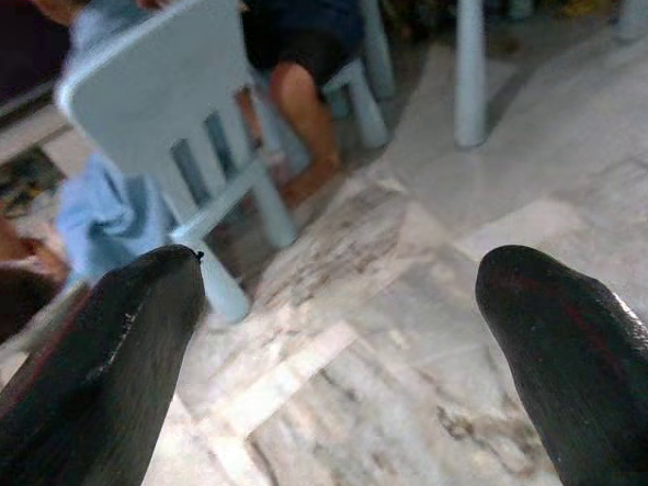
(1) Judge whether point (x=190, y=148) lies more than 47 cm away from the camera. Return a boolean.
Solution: true
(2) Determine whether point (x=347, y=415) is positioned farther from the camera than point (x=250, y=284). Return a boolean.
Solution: false
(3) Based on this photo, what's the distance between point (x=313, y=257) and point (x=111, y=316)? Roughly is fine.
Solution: ~103 cm
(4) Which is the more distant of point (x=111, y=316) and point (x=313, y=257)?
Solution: point (x=313, y=257)
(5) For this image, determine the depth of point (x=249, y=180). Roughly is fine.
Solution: ~98 cm
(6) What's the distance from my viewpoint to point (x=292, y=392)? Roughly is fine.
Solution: ~89 cm
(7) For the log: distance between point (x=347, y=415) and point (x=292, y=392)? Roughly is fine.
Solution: ~12 cm
